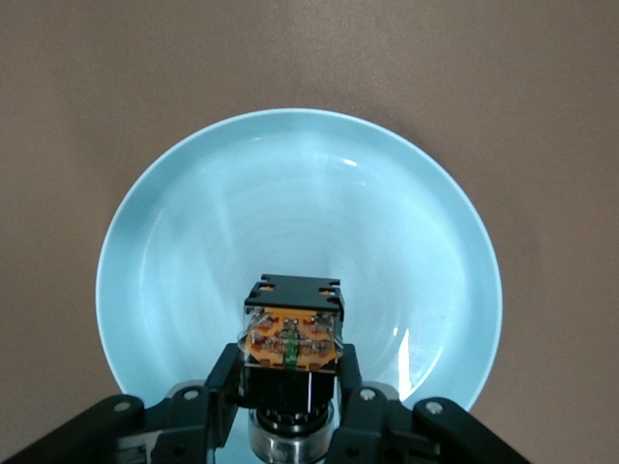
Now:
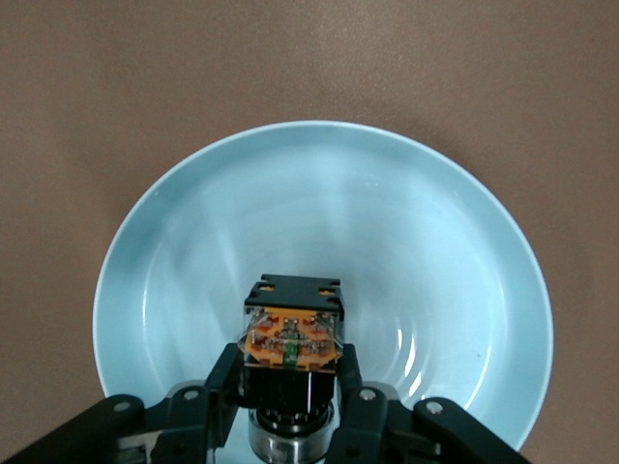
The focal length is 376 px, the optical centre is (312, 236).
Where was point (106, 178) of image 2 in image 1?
[105, 166]
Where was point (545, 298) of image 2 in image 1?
[494, 258]
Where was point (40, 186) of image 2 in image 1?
[44, 175]
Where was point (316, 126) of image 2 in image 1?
[290, 113]
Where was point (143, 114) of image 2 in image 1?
[137, 108]
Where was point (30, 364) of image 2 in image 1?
[37, 341]
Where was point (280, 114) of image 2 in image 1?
[259, 105]
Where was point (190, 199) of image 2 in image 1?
[181, 183]
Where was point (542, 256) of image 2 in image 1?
[494, 225]
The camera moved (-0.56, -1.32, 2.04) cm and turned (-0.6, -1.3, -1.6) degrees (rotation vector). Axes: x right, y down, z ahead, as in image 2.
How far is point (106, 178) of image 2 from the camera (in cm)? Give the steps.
In image 1: (105, 166)
Lens distortion: small
Corrected for the turn = (105, 166) rotated by (0.6, 1.3, 1.6) degrees = (118, 157)
Parallax in y = 157 - 178 = -21 px
Pixels from centre = 157 - 236 = -79 px
Depth = (focal length × move down - pixels from centre × move ahead) / parallax = (376 × (-1.32) - (-79) × 2.04) / (-21) = (-496.32 - (-161.16)) / (-21) = -335.16 / (-21) = 16.0 cm
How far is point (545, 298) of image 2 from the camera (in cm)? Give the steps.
In image 1: (494, 258)
Lens distortion: small
Corrected for the turn = (494, 258) rotated by (0.6, 1.3, 1.6) degrees = (504, 260)
Parallax in x = 504 - 545 = -41 px
Pixels from centre = 504 - 312 = 192 px
Depth = (focal length × move right - pixels from centre × move ahead) / parallax = (376 × (-0.56) - 192 × 2.04) / (-41) = (-210.56 - 391.68) / (-41) = -602.24 / (-41) = 14.7 cm
